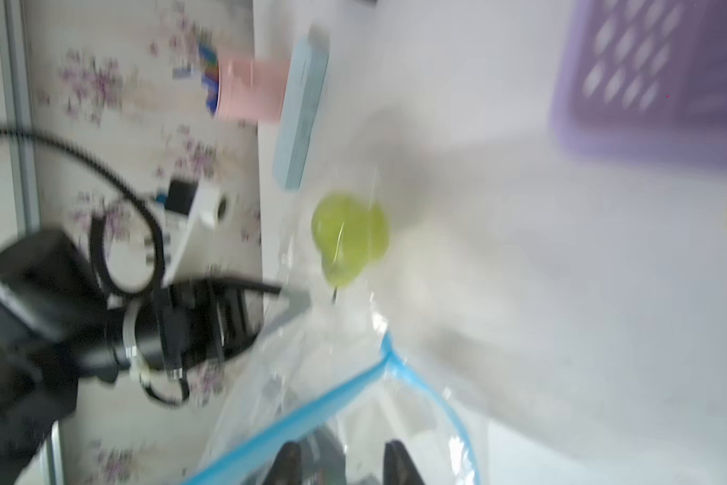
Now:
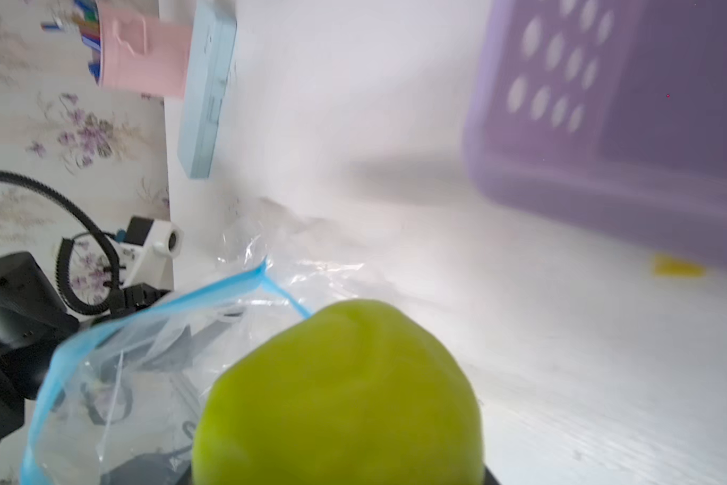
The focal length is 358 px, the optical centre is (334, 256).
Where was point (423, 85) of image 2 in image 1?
[504, 83]
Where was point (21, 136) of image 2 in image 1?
[148, 163]
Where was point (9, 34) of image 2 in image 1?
[144, 83]
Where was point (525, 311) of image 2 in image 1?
[606, 262]
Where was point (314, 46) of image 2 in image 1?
[401, 64]
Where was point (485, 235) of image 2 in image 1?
[566, 201]
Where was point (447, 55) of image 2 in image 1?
[525, 55]
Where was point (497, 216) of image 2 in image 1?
[577, 183]
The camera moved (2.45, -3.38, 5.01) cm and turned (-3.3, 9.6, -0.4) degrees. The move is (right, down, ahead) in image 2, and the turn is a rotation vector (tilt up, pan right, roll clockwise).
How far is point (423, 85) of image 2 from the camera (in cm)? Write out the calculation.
In image 1: (504, 83)
Lens distortion: small, but non-square pixels can throw off triangulation
Depth ≈ 21.2 cm
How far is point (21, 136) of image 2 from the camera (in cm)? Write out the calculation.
In image 1: (148, 163)
Lens distortion: small, but non-square pixels can throw off triangulation
Depth ≈ 56.4 cm
